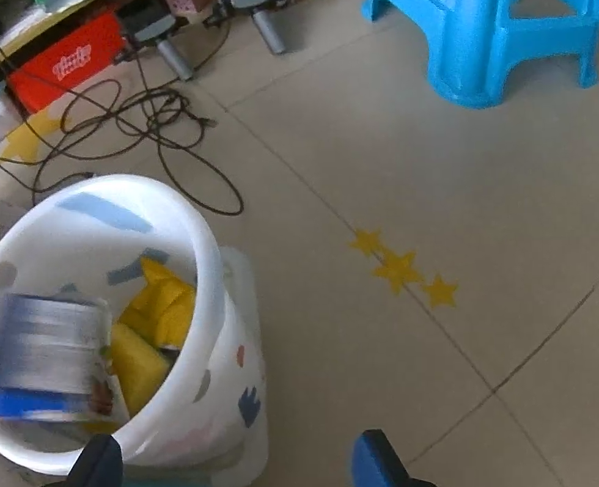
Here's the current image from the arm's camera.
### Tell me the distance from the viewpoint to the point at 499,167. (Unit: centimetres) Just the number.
62.4

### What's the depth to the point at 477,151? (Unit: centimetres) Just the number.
64.1

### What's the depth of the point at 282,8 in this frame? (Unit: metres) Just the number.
0.905

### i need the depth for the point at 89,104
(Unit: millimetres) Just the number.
788

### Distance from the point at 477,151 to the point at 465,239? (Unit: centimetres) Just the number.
17.1

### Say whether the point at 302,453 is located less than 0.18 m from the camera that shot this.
Nope.

